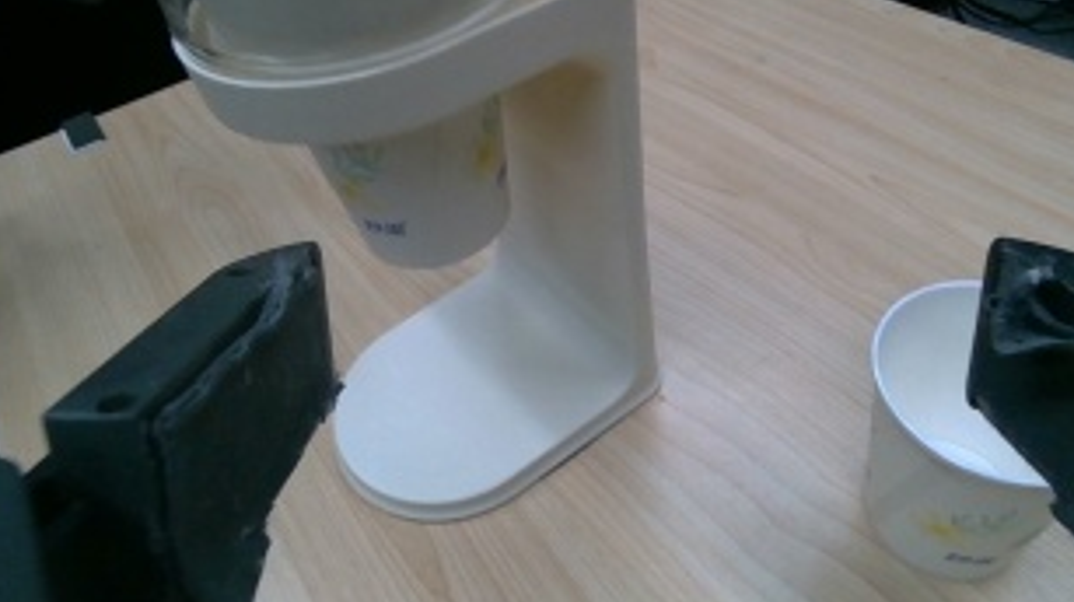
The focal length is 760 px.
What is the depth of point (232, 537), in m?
0.069
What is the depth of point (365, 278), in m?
0.389
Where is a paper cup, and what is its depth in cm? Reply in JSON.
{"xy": [956, 498], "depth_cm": 21.5}
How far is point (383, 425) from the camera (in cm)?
30.9
